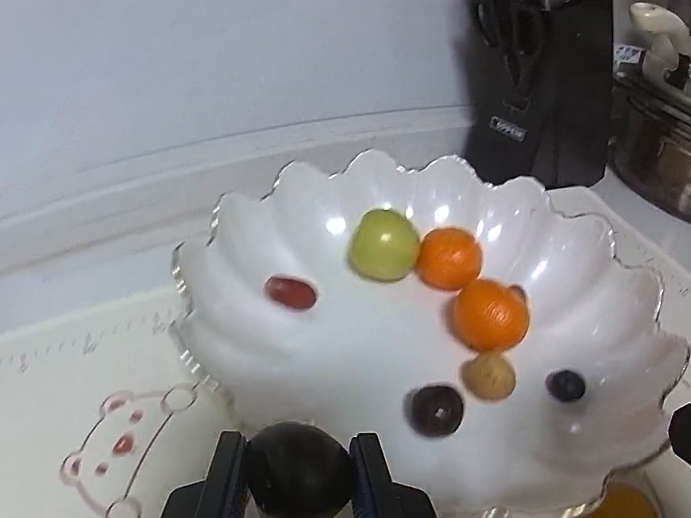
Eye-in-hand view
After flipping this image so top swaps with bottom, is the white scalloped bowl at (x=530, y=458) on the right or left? right
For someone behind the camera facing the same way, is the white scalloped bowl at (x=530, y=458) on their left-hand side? no
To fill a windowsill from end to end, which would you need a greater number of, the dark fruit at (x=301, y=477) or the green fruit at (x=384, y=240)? the dark fruit
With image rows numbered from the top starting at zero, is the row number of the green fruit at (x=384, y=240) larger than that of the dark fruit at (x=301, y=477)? no
